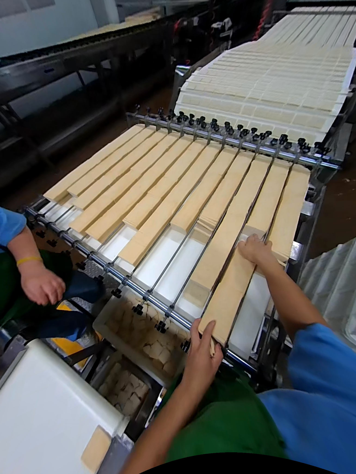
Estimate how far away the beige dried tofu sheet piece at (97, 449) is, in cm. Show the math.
Endpoints: (105, 431), (86, 468)
Real size: about 11.0 cm
Size in pixels = sqrt((105 - 86)^2 + (468 - 431)^2) = 42 px
Focal length: about 150 px
Distance from the camera = focal length * real size / size in pixels = 150 * 11.0 / 42 = 39.3 cm
